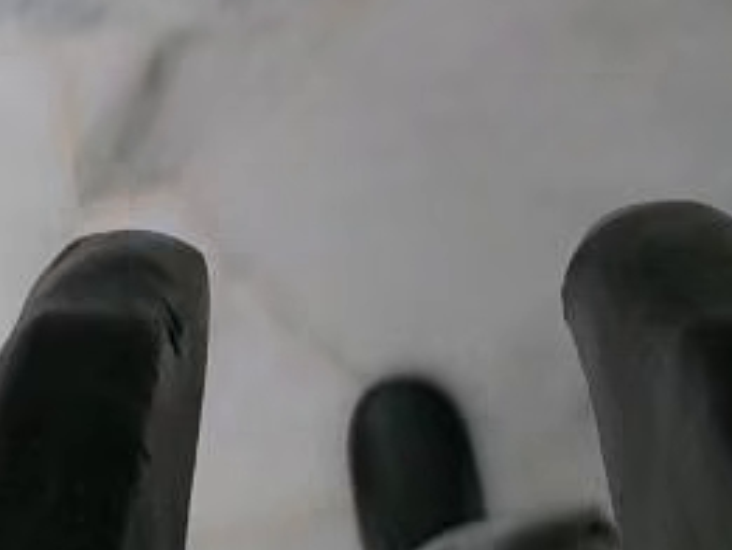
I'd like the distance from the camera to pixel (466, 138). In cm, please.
64.6
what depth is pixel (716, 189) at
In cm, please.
64.9
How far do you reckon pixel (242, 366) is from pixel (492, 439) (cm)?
14.6
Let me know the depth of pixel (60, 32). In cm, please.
64.4
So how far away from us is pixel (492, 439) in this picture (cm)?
64.6
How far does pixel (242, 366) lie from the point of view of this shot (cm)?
64.5
